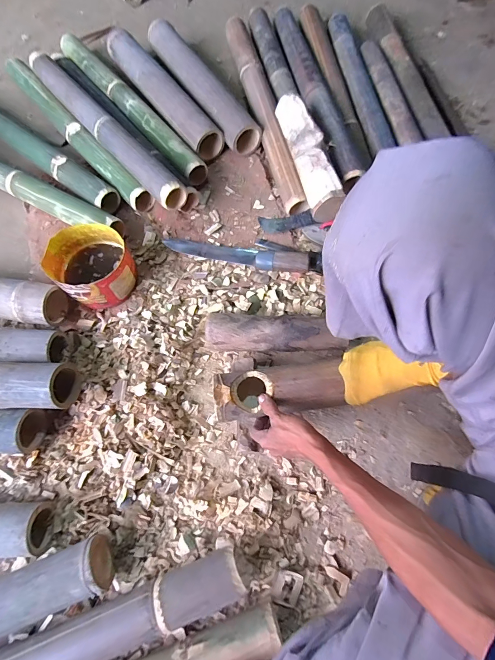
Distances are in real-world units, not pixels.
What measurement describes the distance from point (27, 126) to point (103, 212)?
391 millimetres

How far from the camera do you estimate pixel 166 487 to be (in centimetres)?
57.2

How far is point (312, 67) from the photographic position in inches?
30.98

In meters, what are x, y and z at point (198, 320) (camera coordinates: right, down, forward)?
(-0.098, -0.019, 0.659)

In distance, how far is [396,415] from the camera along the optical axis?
23.51 inches

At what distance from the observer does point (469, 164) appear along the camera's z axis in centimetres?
16.5

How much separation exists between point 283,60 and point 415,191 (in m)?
0.90

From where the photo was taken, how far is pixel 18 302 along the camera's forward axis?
0.61m

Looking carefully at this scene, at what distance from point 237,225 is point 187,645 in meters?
0.73

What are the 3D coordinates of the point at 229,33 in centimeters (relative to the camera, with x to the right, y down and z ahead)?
(-4.7, -78.4, 88.2)

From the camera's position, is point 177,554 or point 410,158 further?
point 177,554

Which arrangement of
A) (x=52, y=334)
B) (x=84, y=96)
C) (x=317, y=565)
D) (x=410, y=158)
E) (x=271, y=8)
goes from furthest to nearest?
(x=271, y=8) > (x=84, y=96) > (x=52, y=334) > (x=317, y=565) > (x=410, y=158)

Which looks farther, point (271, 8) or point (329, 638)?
point (271, 8)

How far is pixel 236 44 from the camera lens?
2.811ft

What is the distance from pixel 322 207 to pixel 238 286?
0.717 ft

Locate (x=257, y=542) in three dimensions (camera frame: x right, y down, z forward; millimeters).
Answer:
(16, 338, 531)

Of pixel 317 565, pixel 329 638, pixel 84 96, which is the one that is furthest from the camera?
pixel 84 96

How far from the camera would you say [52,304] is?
0.67 m

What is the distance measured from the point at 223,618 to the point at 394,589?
1.030 ft

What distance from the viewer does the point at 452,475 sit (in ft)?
1.30

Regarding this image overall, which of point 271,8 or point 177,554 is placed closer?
point 177,554

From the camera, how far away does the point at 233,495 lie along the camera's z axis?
0.56 meters

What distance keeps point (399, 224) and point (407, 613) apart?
354 millimetres
